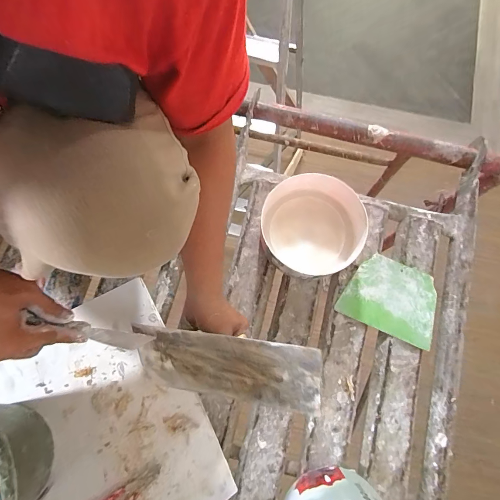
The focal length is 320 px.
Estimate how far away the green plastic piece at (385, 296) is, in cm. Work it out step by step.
Edge pixels: (335, 303), (431, 345)
Real span ≈ 18.8 cm
Span in pixels = √((431 - 335)² + (345 - 303)²) = 105 px
Depth = focal length × real span / span in pixels = 320 × 18.8 / 105 = 57.3 cm
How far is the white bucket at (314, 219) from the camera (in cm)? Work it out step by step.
Edge pixels: (260, 225), (368, 225)
Real span ≈ 20.0 cm
Span in pixels = 368 - 260 = 108 px
Depth = focal length × real span / span in pixels = 320 × 20.0 / 108 = 59.3 cm
